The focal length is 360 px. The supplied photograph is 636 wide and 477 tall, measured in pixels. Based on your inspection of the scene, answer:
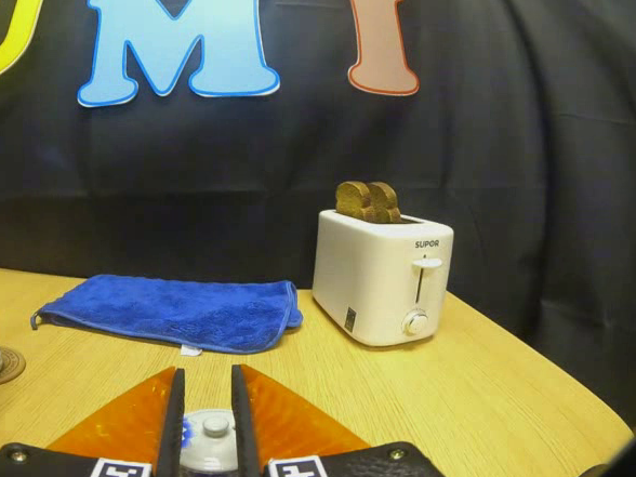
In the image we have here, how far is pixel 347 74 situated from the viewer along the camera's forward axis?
1.946 ft

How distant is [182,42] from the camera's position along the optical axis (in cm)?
49.5

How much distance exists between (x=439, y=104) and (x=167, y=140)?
56.0 centimetres

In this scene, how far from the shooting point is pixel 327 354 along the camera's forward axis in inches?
16.36

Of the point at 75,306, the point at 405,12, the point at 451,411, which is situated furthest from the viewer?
the point at 405,12

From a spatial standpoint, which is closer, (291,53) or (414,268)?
(414,268)

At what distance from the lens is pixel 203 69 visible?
1.692 feet

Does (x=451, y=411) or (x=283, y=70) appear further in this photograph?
(x=283, y=70)

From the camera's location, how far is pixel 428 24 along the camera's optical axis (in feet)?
2.037

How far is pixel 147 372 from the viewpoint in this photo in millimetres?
315

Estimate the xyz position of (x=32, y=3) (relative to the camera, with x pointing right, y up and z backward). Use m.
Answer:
(-0.513, 0.560, -0.359)

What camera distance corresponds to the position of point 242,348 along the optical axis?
393mm

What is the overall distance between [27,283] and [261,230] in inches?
18.75

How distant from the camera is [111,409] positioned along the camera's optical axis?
89 mm

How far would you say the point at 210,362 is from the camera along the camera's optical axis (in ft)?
1.185

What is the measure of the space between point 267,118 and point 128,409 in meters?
0.567

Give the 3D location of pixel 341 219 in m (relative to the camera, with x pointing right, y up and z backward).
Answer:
(0.035, 0.031, -0.504)

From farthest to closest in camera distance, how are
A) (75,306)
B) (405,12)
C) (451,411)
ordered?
(405,12), (75,306), (451,411)

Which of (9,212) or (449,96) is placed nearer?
(9,212)

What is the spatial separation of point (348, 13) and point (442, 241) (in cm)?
53.1

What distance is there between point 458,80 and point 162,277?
2.559 ft

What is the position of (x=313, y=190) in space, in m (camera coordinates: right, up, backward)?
(-0.007, 0.097, -0.627)

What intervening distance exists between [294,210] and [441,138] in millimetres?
361
